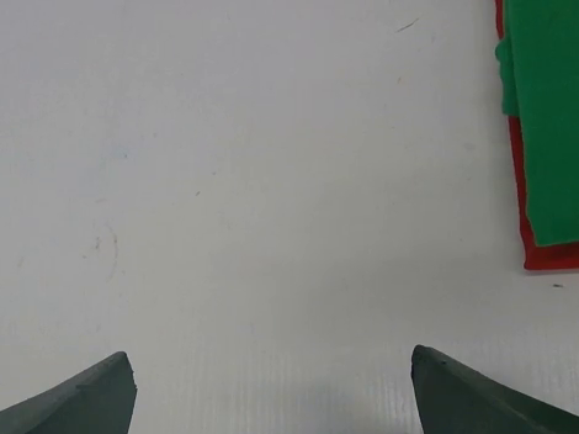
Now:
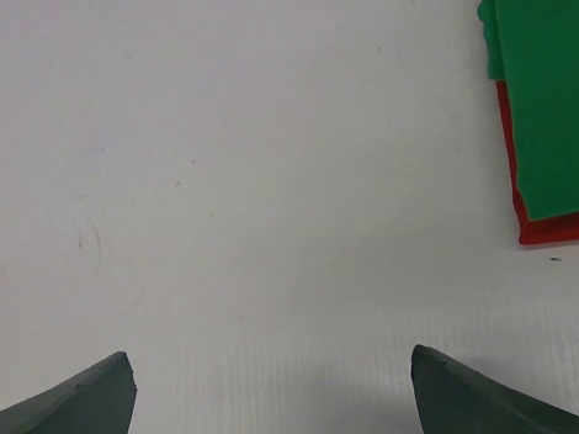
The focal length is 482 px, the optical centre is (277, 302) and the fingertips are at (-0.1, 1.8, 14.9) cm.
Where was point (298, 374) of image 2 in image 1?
[304, 384]
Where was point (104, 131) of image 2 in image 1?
[127, 139]
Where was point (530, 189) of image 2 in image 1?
[538, 216]
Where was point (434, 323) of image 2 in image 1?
[437, 341]
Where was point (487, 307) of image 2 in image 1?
[491, 328]
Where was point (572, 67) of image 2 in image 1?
out of view
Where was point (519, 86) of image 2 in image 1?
[531, 120]
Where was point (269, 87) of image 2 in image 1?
[292, 107]
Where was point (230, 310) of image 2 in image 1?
[240, 318]
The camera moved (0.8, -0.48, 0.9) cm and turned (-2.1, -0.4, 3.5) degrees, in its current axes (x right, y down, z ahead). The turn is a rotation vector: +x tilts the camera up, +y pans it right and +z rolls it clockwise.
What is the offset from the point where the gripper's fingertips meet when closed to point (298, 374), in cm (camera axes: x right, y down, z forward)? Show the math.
In image 1: (304, 384)
Lens distortion: small
With the camera's turn undone = (304, 384) rotated by (2.1, 0.4, -3.5) degrees = (312, 364)
Disparity in x = 312 - 298 = 14 px
Pixels from centre = 312 - 277 = 35 px
Depth = (focal length * move right - pixels from centre * move ahead) / disparity = (482 * 0.8 - 35 * 0.9) / 14 = (385.6 - 31.5) / 14 = 354.1 / 14 = 25.3 cm
Right of the camera = (x - centre x) * depth / focal length = (298 - 277) * 25.3 / 482 = 1.1 cm
Down from the camera = (y - centre y) * depth / focal length = (374 - 302) * 25.3 / 482 = 3.8 cm
Offset = (right, down, depth) - fingertips = (1.1, 3.8, 25.3) - (-0.1, 1.8, 14.9) = (1.2, 2.0, 10.4) cm
Between the fingers? no
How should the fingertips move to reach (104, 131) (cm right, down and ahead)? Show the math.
In image 1: (127, 139)
Lens distortion: small, but the shift is too small to rely on once the turn is undone
Depth ≈ 33.7 cm
Right of the camera ≈ -12.2 cm
Down from the camera ≈ -12.1 cm
Offset = (right, down, depth) - fingertips = (-12.2, -12.1, 33.7) - (-0.1, 1.8, 14.9) = (-12.1, -13.9, 18.8) cm
Between the fingers? no
